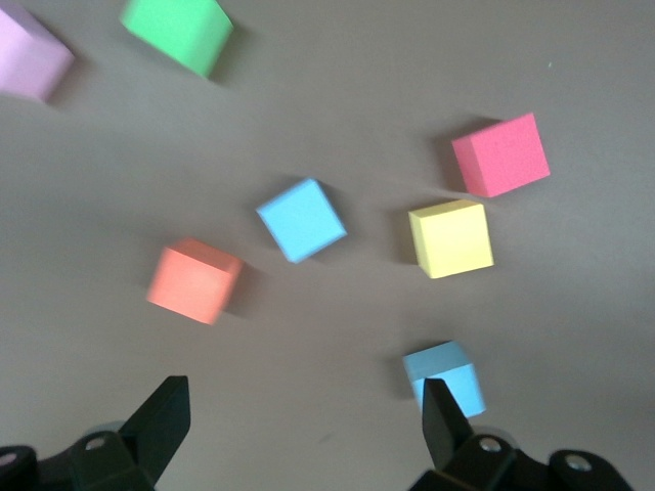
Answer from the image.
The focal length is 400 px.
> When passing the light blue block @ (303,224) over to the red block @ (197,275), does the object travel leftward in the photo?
Yes
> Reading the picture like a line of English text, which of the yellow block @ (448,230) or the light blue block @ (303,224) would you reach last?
The yellow block
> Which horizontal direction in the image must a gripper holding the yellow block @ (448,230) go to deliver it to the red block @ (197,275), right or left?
Left
